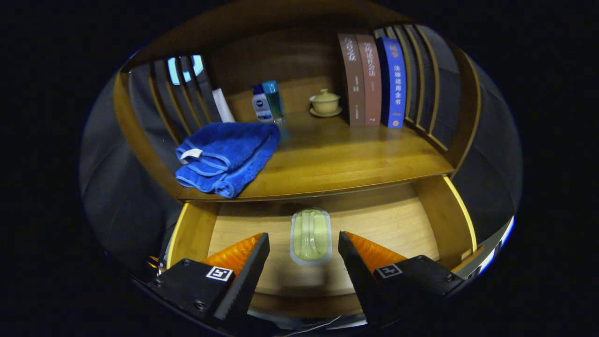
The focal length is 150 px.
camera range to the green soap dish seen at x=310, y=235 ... 24.4 centimetres.
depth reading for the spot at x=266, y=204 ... 34.7 centimetres.
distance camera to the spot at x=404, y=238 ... 22.4 centimetres.
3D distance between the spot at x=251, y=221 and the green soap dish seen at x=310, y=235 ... 14.9 centimetres.
